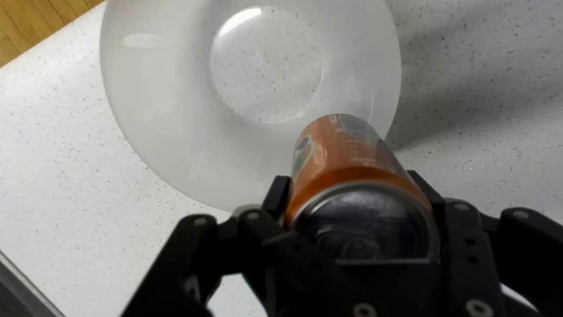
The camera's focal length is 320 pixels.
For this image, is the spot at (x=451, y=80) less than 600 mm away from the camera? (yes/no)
yes
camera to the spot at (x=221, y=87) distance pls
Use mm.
304
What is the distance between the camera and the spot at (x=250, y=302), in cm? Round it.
42
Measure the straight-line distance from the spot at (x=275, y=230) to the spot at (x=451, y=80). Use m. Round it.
0.25
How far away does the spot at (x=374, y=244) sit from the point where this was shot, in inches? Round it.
5
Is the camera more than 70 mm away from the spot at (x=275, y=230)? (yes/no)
yes
